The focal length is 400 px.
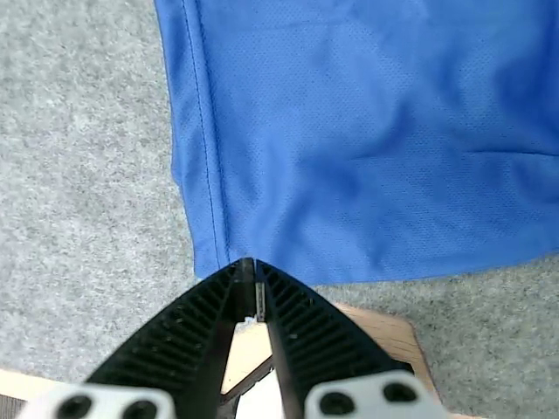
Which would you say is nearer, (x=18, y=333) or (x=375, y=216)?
(x=375, y=216)

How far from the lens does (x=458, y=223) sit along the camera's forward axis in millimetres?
196

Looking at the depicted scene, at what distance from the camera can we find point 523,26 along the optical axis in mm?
172

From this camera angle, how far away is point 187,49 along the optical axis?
0.183 meters

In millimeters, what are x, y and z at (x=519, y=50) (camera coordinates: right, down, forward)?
(110, -69, 175)

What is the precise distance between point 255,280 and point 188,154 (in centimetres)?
9.6

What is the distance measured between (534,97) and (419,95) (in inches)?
1.99

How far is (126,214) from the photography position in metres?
0.207

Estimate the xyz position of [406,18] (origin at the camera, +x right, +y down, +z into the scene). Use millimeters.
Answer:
(61, -82, 175)

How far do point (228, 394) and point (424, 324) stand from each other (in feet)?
0.393

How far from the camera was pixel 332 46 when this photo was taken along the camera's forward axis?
0.180 meters

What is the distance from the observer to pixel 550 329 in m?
0.210

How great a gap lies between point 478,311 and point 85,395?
20.0 cm

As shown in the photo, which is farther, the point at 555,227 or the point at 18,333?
the point at 18,333

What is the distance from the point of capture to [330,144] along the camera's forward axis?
7.52 inches

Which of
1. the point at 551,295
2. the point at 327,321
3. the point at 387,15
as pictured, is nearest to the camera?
the point at 327,321

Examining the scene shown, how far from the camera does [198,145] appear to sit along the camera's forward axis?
19.4 centimetres

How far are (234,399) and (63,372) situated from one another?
0.103 m

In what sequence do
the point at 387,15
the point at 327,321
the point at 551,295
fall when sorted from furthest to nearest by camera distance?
the point at 551,295, the point at 387,15, the point at 327,321

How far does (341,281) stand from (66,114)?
0.530 ft

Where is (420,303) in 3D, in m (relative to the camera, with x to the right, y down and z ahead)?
(0.080, 0.052, 0.210)

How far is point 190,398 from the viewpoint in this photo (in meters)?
0.079
